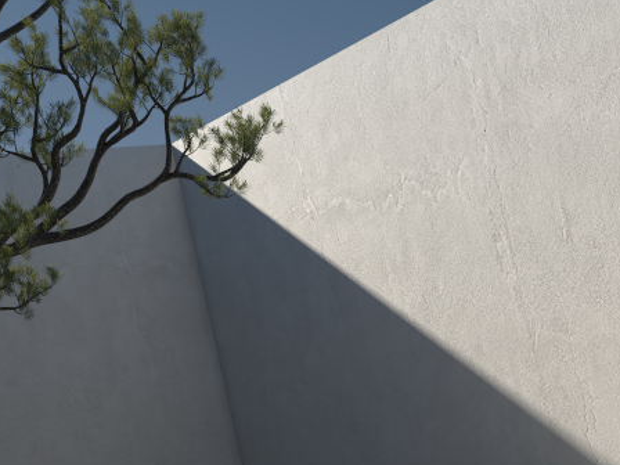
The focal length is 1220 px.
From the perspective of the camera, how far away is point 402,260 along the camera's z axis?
690 cm

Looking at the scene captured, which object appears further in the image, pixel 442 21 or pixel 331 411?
pixel 331 411

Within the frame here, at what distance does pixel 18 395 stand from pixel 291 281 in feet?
5.95

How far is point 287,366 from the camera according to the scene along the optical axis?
780 centimetres

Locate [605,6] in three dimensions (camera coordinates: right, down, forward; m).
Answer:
(1.34, -1.02, 5.74)

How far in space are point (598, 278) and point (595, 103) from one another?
2.69 ft

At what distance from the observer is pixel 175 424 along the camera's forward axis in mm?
8046

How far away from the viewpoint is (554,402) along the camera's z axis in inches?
242

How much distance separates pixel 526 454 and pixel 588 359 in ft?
2.24

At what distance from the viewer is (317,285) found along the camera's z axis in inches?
295

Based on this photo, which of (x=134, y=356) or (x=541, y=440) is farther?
(x=134, y=356)

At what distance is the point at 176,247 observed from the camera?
8380 millimetres

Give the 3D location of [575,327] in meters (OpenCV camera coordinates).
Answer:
(1.30, 0.47, 6.00)

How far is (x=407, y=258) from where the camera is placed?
22.5 feet

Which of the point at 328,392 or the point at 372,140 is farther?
the point at 328,392

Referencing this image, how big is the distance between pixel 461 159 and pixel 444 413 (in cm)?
140

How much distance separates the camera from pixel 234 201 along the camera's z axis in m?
8.05

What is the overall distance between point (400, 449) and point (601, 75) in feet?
8.13

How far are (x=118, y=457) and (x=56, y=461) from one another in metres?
0.43

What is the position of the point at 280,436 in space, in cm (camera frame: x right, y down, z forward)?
(-20, 133, 793)

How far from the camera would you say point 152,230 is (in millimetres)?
8300

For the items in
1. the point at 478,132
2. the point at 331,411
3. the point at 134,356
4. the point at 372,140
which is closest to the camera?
the point at 478,132

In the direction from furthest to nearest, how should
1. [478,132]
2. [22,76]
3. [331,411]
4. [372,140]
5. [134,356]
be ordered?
[134,356] → [331,411] → [372,140] → [478,132] → [22,76]
